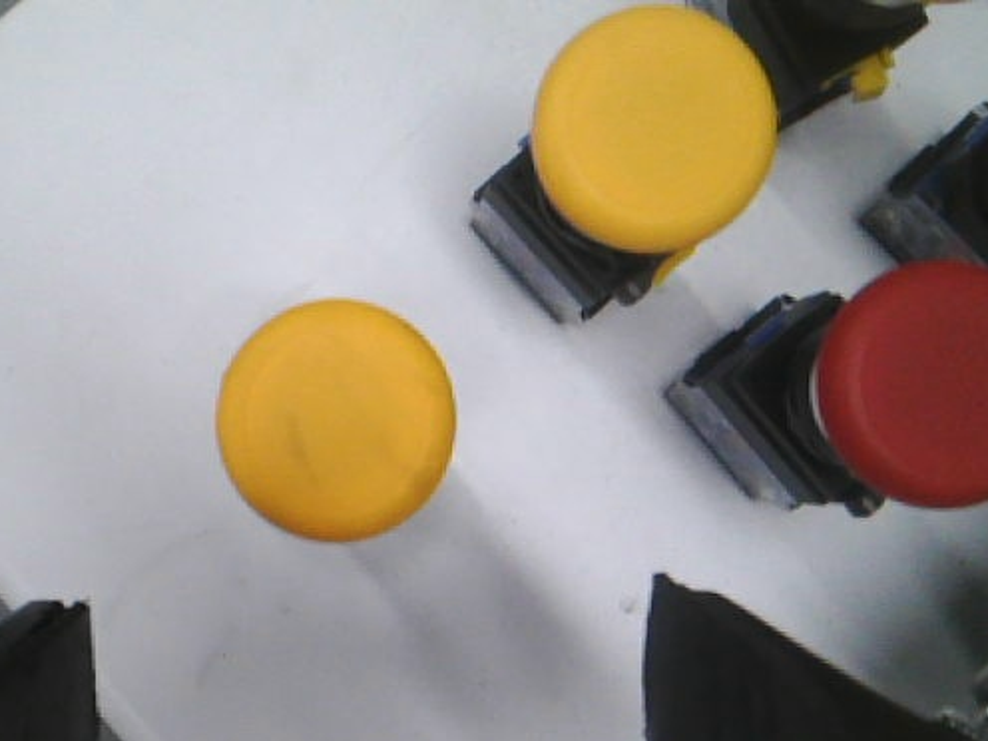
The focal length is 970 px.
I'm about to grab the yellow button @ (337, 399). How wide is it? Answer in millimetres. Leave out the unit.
38

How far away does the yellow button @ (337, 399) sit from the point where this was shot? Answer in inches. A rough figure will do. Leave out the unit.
6

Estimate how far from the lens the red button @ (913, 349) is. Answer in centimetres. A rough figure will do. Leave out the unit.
15

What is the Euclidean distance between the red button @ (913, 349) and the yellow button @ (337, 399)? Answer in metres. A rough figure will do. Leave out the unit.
0.09

